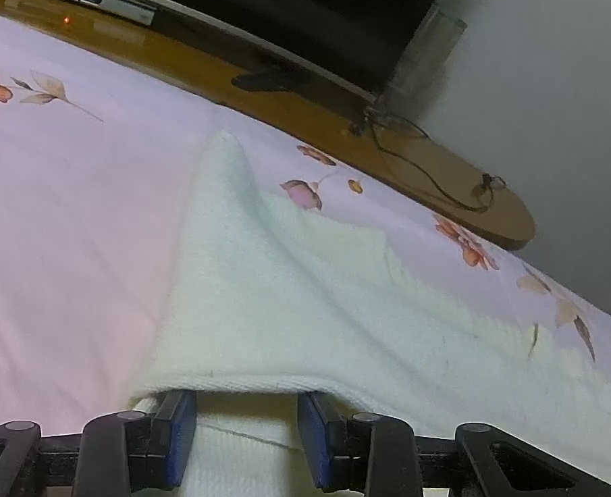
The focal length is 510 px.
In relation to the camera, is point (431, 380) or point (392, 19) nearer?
point (431, 380)

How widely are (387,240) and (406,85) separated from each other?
0.697 meters

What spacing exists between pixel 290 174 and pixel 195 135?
0.070 meters

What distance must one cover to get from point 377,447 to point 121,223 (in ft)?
0.504

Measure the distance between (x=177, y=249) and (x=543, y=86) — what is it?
1.115 meters

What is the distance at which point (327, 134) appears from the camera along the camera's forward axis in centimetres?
75.8

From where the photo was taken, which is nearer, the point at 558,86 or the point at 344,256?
the point at 344,256

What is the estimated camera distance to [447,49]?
90.9 centimetres

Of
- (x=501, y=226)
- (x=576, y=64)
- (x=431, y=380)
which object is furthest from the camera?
(x=576, y=64)

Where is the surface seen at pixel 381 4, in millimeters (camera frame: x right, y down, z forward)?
(129, -391, 745)

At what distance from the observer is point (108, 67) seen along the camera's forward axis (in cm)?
33.5

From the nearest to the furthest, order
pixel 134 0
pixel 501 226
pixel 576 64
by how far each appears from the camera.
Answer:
pixel 134 0
pixel 501 226
pixel 576 64

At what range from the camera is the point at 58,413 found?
12.5 cm

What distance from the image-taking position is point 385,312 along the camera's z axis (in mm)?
249

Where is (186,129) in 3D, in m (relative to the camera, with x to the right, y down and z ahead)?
(-0.076, -0.078, 0.317)

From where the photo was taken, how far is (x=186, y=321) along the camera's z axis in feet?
0.547

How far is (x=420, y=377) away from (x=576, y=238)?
1.260 m

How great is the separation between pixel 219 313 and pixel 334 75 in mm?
709

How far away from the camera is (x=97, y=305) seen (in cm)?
16.4

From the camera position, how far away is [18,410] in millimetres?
118

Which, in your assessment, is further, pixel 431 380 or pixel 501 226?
pixel 501 226

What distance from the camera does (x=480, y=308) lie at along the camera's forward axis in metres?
0.332

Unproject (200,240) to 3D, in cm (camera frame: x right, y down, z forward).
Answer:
(-4.4, -0.4, 20.9)
